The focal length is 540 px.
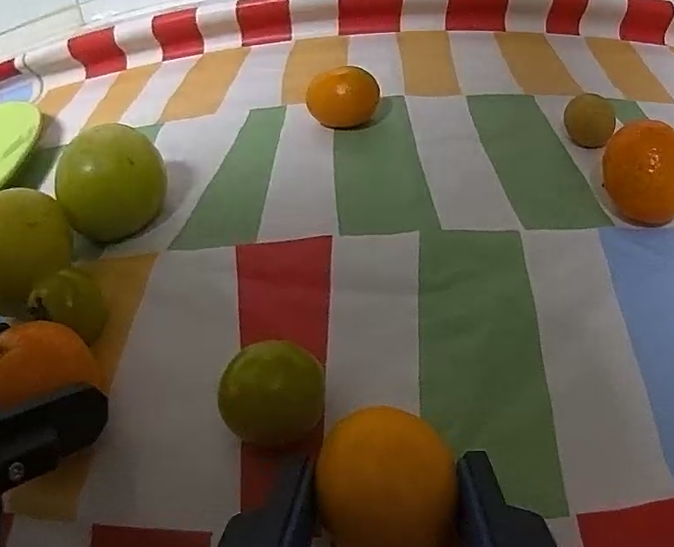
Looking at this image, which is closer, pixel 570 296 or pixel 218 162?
pixel 570 296

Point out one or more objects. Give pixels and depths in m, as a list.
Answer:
- small green fruit [588,120]: 0.221 m
- yellow-orange fruit [387,486]: 0.101 m

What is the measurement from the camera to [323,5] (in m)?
0.338

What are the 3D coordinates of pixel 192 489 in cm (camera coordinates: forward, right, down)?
(13.3, -4.0, 5.7)

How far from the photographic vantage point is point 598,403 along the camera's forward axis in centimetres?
13.6

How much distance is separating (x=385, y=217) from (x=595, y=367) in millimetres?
97

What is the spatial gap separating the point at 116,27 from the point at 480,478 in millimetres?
387

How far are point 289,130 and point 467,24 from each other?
0.176 m

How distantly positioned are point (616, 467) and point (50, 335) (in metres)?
0.162

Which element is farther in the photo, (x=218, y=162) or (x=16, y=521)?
(x=218, y=162)

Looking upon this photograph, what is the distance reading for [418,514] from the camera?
9.9cm

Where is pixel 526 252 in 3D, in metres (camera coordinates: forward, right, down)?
(0.183, 0.067, -0.008)

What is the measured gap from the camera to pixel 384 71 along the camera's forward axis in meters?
0.305

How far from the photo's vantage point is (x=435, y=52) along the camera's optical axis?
0.321m

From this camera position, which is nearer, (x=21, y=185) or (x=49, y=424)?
(x=49, y=424)

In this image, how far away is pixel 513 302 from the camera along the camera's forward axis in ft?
0.546

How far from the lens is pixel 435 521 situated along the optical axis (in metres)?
0.101

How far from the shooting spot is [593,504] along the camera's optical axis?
0.377 feet
